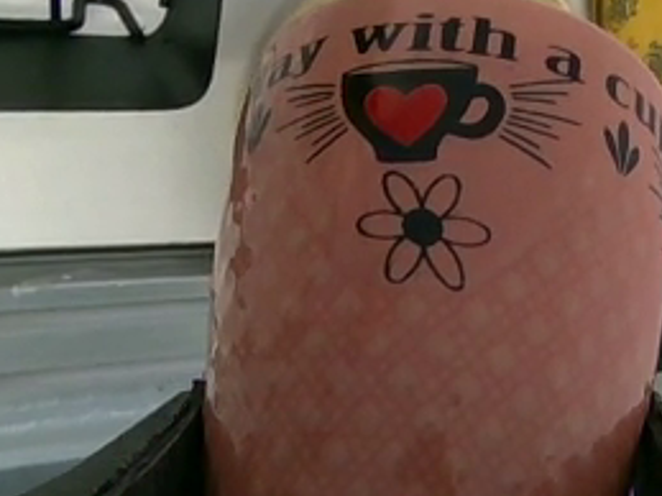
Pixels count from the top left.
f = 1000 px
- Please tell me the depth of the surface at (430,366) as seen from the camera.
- Roughly 11.2 centimetres.
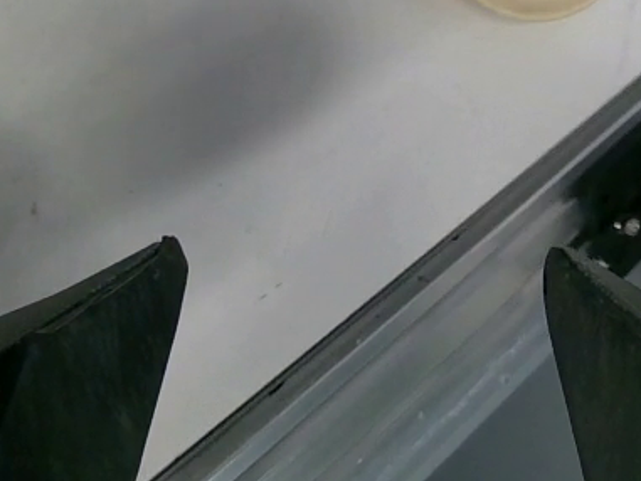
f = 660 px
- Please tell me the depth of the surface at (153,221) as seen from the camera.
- Roughly 23.6 centimetres.
